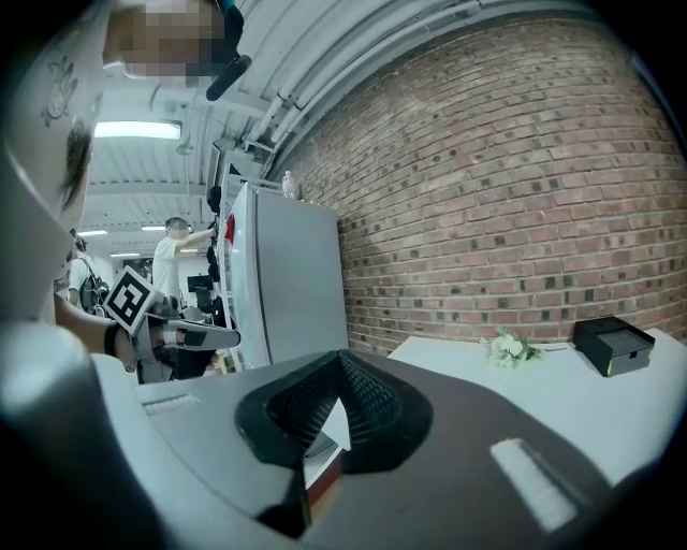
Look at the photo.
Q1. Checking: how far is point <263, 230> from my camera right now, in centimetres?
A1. Roughly 65.6 cm

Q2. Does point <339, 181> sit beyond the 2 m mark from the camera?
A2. No

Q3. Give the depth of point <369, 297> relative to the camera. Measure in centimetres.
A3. Roughly 93.0 cm

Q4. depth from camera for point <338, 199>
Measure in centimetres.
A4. Roughly 106.2 cm

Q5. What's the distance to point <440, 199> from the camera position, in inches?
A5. Roughly 24.3 in

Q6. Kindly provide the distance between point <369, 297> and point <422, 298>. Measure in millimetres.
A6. Roughly 307 mm

